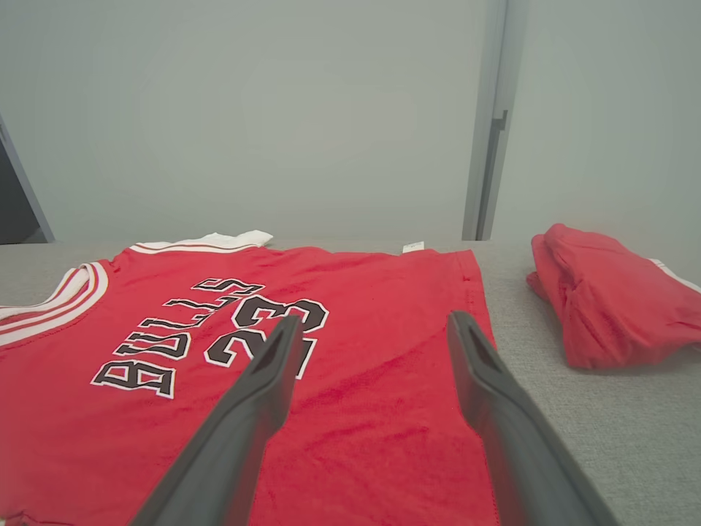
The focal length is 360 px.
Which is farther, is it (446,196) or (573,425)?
(446,196)

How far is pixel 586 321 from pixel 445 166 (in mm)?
544

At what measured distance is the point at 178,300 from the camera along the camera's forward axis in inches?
13.17

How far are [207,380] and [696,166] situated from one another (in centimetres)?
94.0

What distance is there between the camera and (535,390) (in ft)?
0.764

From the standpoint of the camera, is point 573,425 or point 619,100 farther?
point 619,100

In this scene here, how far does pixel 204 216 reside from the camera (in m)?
0.828

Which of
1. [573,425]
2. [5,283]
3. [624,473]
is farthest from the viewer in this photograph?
[5,283]

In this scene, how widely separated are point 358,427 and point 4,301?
379mm

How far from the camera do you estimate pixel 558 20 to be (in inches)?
23.82

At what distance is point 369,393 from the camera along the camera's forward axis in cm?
22.9

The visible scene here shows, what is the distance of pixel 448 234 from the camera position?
2.599 ft

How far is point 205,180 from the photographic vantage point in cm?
78.9

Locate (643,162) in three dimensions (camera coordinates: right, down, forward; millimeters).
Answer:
(578, -200, 688)

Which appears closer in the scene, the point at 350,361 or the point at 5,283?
the point at 350,361

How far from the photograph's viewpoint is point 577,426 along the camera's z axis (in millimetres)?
208

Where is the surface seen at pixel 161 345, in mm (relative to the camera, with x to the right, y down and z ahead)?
(-142, 62, 273)

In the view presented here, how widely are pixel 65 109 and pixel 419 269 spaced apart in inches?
31.41

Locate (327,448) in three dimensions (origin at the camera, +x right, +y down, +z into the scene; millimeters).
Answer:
(-13, 105, 197)

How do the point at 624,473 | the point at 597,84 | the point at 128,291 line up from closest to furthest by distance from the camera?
the point at 624,473, the point at 128,291, the point at 597,84

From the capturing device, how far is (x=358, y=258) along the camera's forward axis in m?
0.406

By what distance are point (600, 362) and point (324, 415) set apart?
0.194 metres

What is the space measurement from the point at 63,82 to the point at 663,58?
1100 millimetres
